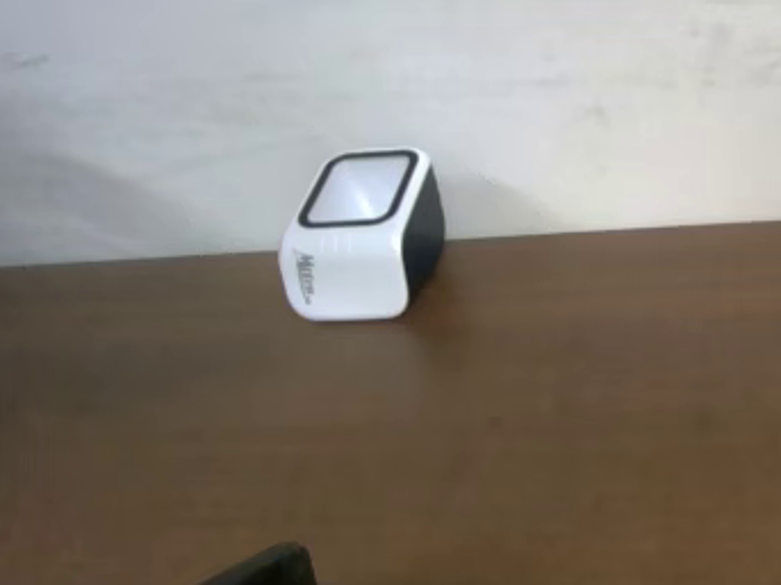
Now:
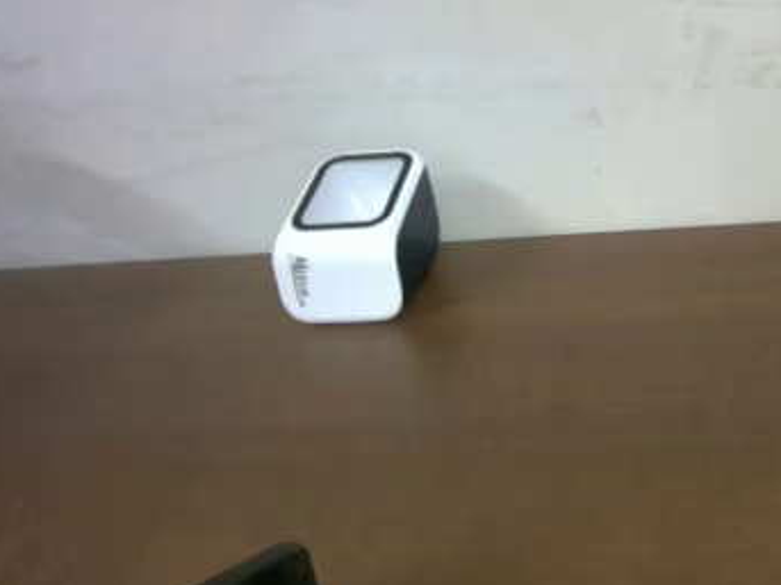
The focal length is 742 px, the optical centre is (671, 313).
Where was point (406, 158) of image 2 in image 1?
[412, 156]
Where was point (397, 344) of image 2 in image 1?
[403, 343]
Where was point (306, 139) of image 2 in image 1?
[311, 137]
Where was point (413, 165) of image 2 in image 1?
[419, 162]
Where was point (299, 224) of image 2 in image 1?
[305, 222]
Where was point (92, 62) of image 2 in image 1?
[99, 60]
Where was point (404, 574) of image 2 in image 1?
[410, 572]
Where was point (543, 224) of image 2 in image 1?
[548, 222]
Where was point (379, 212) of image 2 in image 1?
[384, 210]
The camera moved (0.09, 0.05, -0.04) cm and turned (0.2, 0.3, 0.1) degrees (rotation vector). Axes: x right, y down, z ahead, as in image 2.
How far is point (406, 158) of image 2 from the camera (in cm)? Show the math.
In image 1: (412, 156)
Lens distortion: small
With the camera's turn undone = (412, 156) rotated by (-0.2, -0.3, -0.1) degrees = (408, 159)
Disparity in x = 408 - 406 = 2 px, too small to triangulate
Depth by eye ≈ 56.5 cm
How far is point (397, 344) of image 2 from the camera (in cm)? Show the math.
In image 1: (403, 343)
Lens distortion: small
With the camera's turn undone = (403, 343) rotated by (-0.2, -0.3, -0.1) degrees = (399, 346)
Disparity in x = 399 - 397 = 2 px, too small to triangulate
Depth by eye ≈ 49.8 cm
